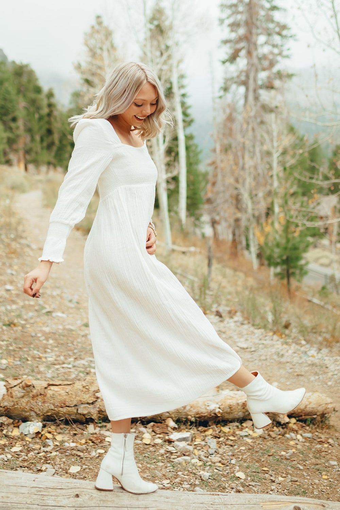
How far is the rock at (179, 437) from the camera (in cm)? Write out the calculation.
Opposite edges: (168, 437), (191, 437)
Real span ≈ 16.8 cm
Apparent span = 191 - 168 = 23 px
Focal length ≈ 410 px
Depth = focal length · real span / apparent span = 410 · 16.8 / 23 = 299.5 cm
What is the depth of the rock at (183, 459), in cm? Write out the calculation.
Opposite edges: (173, 461), (190, 458)
Real span ≈ 11.4 cm
Apparent span = √((190 - 173)² + (461 - 458)²) = 17 px
Depth = focal length · real span / apparent span = 410 · 11.4 / 17 = 274.9 cm
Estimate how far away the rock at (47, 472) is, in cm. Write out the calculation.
Opposite edges: (40, 473), (55, 472)
Real span ≈ 8.7 cm
Apparent span = √((55 - 40)² + (473 - 472)²) = 15 px
Depth = focal length · real span / apparent span = 410 · 8.7 / 15 = 237.8 cm
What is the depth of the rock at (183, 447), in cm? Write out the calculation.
Opposite edges: (173, 442), (192, 452)
Real span ≈ 14.4 cm
Apparent span = √((192 - 173)² + (452 - 442)²) = 21 px
Depth = focal length · real span / apparent span = 410 · 14.4 / 21 = 281.1 cm
